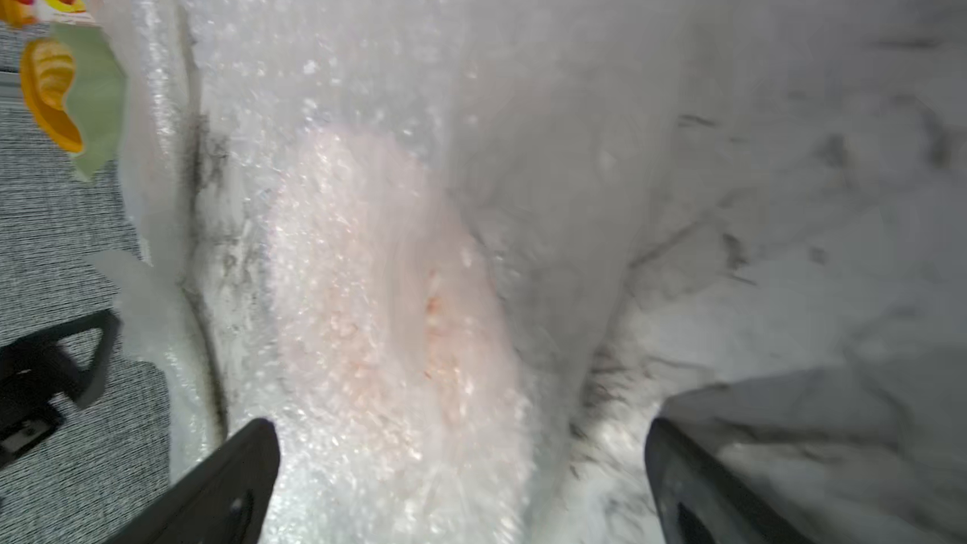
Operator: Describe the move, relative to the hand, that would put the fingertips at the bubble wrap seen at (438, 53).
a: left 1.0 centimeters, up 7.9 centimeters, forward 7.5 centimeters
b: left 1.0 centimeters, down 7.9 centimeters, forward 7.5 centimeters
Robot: a
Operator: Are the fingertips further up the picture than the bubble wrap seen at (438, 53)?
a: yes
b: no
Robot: b
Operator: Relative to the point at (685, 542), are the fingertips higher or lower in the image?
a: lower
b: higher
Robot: b
